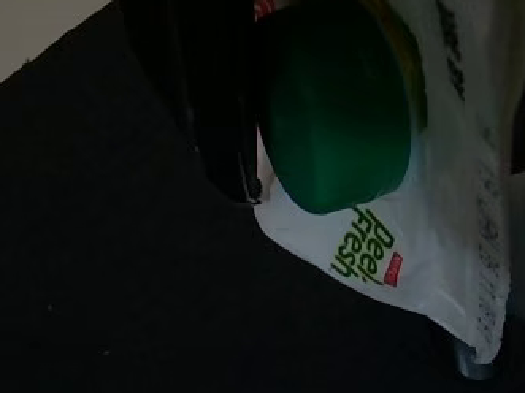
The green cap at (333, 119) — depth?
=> 7.8 cm.
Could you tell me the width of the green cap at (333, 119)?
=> I'd put it at 2.0 cm.
